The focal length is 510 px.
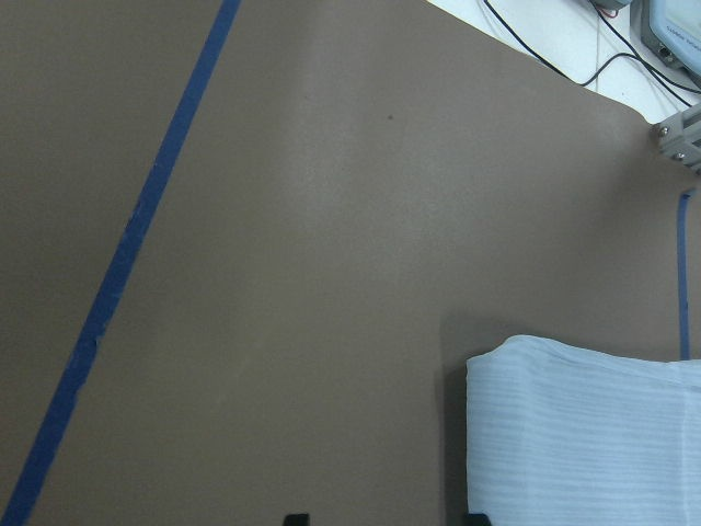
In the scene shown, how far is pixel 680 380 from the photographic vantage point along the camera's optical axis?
38.2 centimetres

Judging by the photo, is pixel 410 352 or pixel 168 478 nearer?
pixel 168 478

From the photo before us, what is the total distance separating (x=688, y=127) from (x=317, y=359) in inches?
14.77

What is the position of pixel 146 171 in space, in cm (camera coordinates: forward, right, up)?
(27.1, -10.9, 5.0)

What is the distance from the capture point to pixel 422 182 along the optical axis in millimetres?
341

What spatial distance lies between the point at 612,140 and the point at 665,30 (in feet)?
1.19

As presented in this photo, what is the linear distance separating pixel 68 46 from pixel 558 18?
57.2cm

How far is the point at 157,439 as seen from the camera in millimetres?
237

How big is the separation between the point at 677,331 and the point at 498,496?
0.702 feet

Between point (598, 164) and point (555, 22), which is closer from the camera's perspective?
point (598, 164)

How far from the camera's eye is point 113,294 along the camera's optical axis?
0.812 ft

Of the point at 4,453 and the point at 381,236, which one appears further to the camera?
the point at 381,236

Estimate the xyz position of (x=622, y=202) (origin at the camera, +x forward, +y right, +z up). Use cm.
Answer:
(41.4, 22.1, 5.2)

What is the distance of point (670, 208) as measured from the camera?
436mm

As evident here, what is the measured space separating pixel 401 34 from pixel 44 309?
0.29 metres

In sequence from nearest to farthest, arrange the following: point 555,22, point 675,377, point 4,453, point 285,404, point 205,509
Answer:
point 4,453, point 205,509, point 285,404, point 675,377, point 555,22

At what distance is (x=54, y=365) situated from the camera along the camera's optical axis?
0.754ft

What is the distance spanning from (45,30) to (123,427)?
0.697 ft

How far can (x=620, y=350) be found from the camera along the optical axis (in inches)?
14.48

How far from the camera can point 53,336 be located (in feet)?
0.76

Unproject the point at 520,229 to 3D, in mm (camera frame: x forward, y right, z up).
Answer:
(364, 121, 26)

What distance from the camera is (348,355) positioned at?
0.29m

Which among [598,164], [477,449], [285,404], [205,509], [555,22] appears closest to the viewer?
[205,509]
